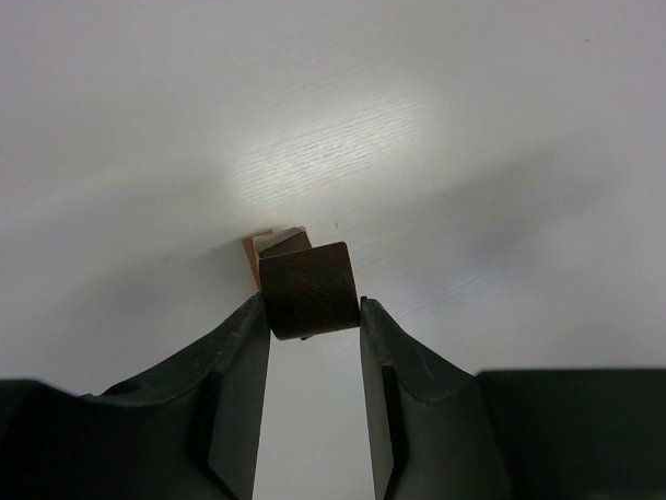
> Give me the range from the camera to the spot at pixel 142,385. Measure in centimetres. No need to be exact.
It's about 7 centimetres away.
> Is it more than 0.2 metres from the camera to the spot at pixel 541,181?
yes
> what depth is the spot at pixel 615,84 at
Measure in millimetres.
410 millimetres.
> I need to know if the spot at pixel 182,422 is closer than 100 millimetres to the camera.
yes
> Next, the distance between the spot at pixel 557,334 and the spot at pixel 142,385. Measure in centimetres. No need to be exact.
Straight line: 45 centimetres.
